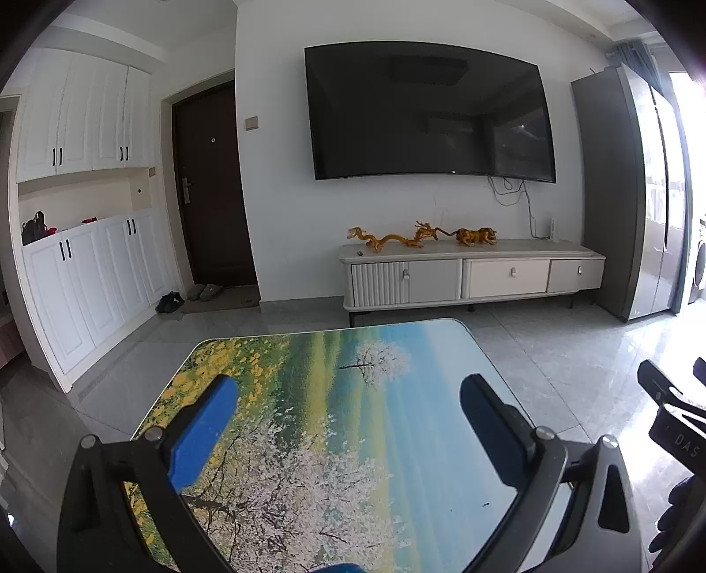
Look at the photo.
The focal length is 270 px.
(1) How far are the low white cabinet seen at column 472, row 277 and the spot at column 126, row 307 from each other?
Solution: 2.44 m
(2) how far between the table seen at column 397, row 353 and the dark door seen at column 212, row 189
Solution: 2.34 m
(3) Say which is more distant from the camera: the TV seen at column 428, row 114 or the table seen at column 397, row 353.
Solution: The TV
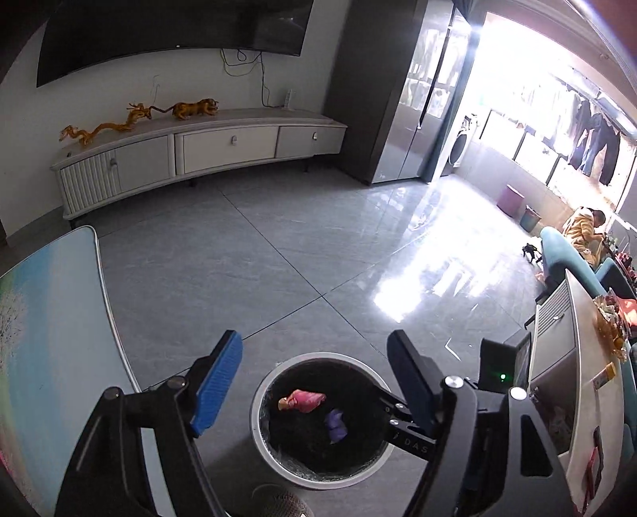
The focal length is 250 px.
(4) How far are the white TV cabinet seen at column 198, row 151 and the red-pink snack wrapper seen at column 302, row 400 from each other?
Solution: 1.19 m
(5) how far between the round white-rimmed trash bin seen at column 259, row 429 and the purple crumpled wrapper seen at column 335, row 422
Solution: 0.13 m
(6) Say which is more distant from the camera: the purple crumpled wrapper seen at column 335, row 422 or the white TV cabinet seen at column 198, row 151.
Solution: The white TV cabinet
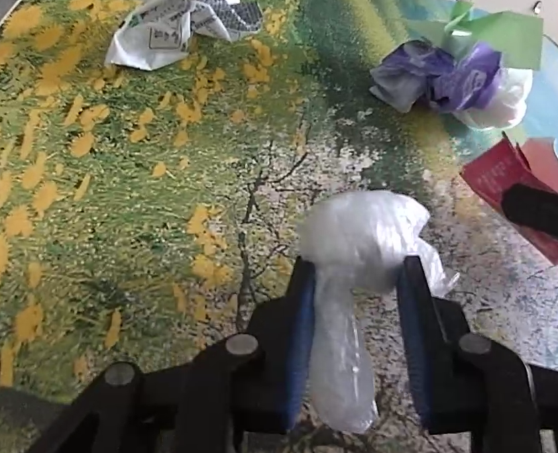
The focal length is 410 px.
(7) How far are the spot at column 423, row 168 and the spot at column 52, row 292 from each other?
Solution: 0.19 m
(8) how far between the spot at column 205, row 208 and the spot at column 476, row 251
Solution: 0.13 m
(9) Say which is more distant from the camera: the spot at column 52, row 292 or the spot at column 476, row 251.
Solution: The spot at column 476, row 251
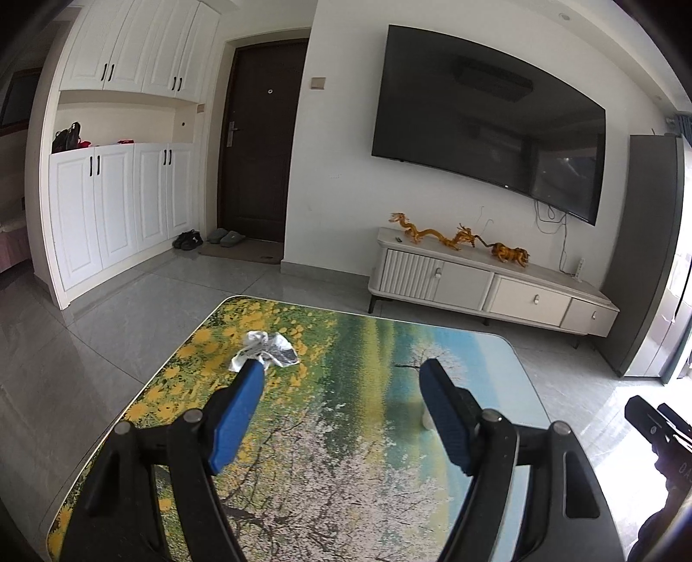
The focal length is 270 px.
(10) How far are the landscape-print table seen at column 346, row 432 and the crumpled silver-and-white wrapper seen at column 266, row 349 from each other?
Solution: 0.14 m
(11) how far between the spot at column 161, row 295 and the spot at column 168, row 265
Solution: 0.51 m
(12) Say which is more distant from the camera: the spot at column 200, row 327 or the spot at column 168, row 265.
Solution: The spot at column 168, row 265
